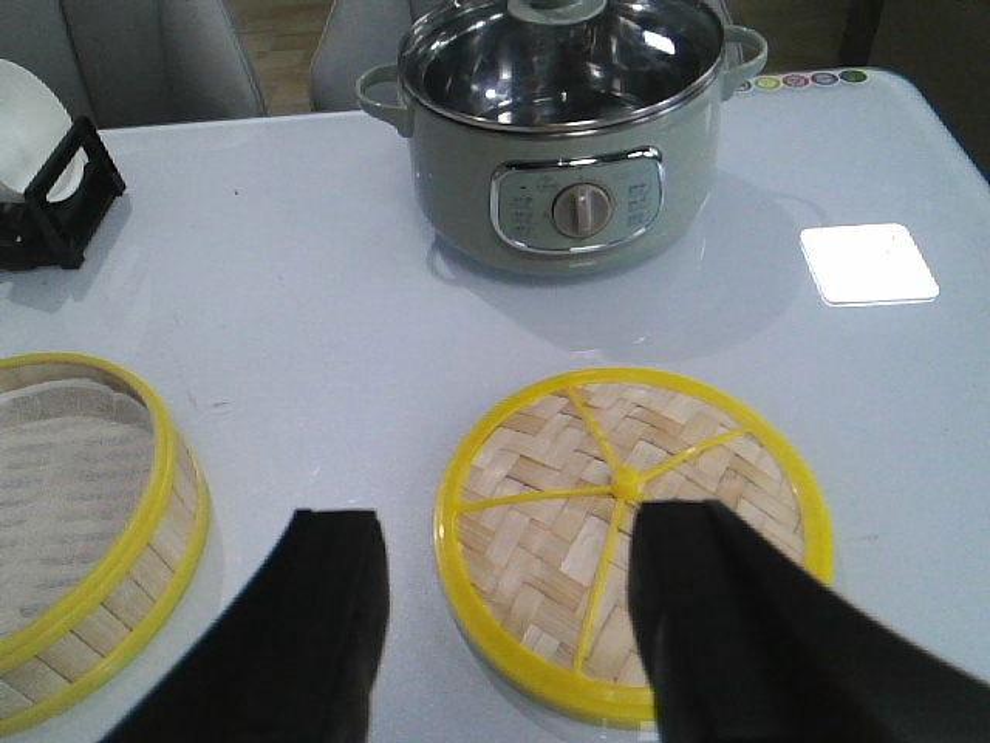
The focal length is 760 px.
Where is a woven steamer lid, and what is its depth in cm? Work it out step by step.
Pixel: (545, 486)
Edge pixels: (472, 644), (757, 416)
Span in pixels = √((757 − 472)² + (644 − 416)²) = 365 px
Physical span ≈ 22.1 cm
Distance from the camera = focal length × physical span / span in pixels = 760 × 22.1 / 365 = 46.0 cm
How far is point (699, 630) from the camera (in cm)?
8.4
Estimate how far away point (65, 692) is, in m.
0.397
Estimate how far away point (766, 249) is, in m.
0.611
